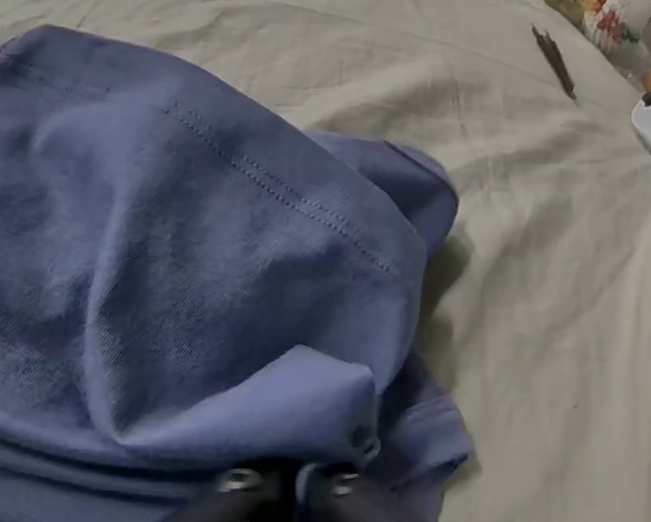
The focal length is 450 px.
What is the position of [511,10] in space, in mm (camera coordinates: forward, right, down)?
(369, 181, -238)

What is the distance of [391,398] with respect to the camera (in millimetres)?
131

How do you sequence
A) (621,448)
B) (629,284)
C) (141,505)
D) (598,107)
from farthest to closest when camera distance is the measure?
(598,107), (629,284), (621,448), (141,505)

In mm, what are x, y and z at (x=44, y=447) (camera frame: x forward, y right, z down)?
(95, -71, 48)

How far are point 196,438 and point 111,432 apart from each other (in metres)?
0.022

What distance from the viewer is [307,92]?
0.209 m

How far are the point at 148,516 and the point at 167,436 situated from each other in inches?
1.00

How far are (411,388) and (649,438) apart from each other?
11.8 cm

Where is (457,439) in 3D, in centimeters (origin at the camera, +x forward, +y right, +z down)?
(12.7, 4.0, 5.4)

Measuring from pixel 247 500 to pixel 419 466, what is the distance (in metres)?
0.060

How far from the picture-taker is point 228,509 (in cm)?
7.7

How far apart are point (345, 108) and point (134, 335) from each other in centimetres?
15.0

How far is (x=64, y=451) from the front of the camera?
0.095 metres

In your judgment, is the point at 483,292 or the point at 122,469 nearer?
the point at 122,469

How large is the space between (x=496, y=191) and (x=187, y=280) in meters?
0.153

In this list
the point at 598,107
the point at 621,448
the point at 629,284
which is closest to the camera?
the point at 621,448

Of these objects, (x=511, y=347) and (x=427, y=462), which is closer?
(x=427, y=462)

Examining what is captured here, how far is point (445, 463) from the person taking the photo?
0.124m

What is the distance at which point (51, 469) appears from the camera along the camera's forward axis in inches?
3.71

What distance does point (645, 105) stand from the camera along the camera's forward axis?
310 millimetres

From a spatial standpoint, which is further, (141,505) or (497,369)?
(497,369)

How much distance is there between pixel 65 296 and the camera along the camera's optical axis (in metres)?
0.111

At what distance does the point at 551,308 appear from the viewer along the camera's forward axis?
17.4 centimetres
